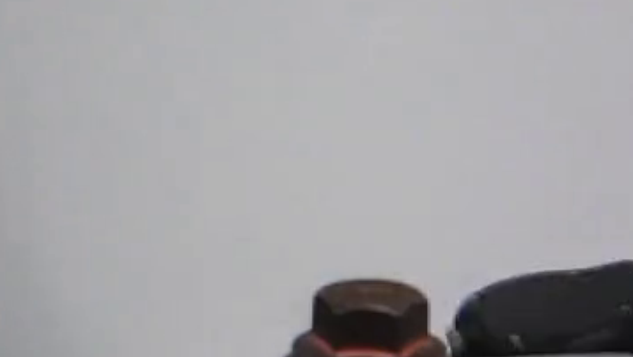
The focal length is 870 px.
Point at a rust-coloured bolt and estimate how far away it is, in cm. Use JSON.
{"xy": [364, 317], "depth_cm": 11.0}
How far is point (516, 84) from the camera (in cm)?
59.2
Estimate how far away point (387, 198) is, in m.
0.645
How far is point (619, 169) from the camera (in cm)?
56.9
